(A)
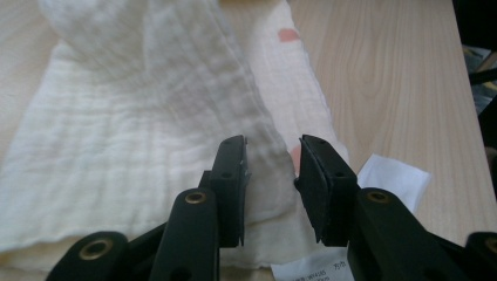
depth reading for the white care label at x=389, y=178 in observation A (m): 0.133
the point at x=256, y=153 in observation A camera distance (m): 0.105
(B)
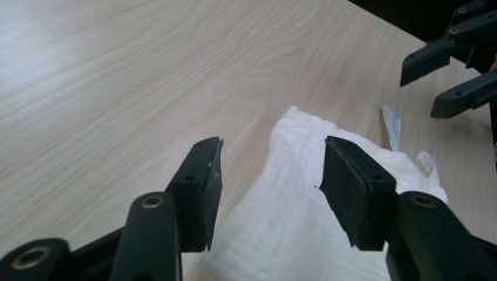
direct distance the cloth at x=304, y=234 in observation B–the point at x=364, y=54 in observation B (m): 0.259
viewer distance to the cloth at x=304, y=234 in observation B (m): 0.169
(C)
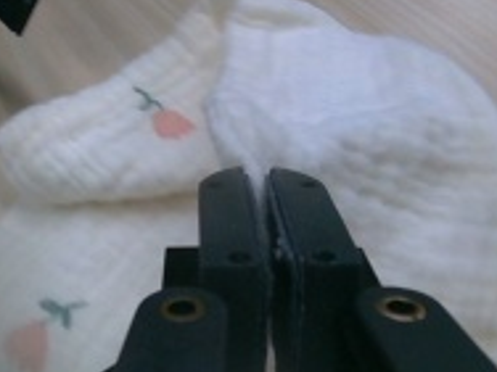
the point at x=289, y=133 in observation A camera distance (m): 0.121
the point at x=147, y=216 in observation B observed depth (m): 0.063
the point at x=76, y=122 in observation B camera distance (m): 0.177
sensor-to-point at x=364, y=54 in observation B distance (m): 0.326
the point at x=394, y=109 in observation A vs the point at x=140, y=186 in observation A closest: point at x=140, y=186 in observation A
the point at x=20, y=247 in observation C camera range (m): 0.189
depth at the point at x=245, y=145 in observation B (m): 0.201
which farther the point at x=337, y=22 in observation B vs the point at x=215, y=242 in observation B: point at x=337, y=22 in observation B
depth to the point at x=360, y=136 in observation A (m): 0.145
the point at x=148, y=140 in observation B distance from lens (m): 0.183
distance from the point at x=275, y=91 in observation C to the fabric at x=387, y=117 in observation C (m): 0.035
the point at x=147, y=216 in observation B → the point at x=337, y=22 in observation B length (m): 0.376
